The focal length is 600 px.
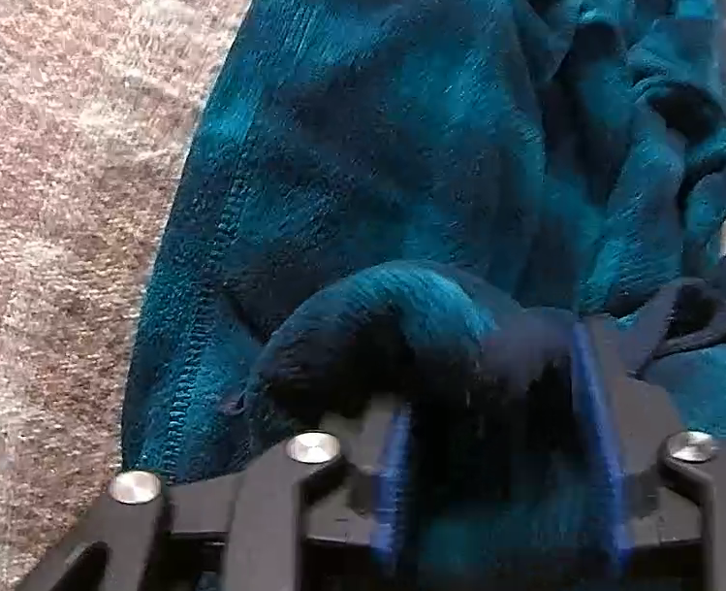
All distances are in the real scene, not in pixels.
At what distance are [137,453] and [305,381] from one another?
5.7 cm

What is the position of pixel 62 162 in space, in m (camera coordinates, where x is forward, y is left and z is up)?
(0.131, 0.075, 0.028)

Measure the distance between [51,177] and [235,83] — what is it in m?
0.052

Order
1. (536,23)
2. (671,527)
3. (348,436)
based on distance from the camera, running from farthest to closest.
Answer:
(536,23) > (348,436) > (671,527)

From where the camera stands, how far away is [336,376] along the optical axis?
103 millimetres

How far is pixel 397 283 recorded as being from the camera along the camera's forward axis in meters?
0.098

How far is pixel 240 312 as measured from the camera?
13.7 cm

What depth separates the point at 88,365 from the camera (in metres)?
0.133

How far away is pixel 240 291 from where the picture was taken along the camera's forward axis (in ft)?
0.450

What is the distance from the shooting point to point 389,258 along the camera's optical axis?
0.512 feet

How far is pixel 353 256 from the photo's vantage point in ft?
0.493

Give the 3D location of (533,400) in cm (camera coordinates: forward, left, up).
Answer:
(10.3, -3.0, -1.9)

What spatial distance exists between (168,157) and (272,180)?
30 millimetres

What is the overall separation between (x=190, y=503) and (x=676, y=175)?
211 mm

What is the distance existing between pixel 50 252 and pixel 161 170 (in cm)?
3.6

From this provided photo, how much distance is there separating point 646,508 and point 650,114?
0.198m

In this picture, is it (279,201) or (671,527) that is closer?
(671,527)

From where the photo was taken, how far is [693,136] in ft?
0.746

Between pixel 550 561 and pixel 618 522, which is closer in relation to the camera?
pixel 618 522

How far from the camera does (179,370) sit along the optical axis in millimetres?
131

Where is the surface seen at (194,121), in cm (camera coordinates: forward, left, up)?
(14.8, 4.6, 4.3)

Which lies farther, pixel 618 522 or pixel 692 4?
pixel 692 4

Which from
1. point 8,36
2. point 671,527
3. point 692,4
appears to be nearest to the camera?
point 671,527
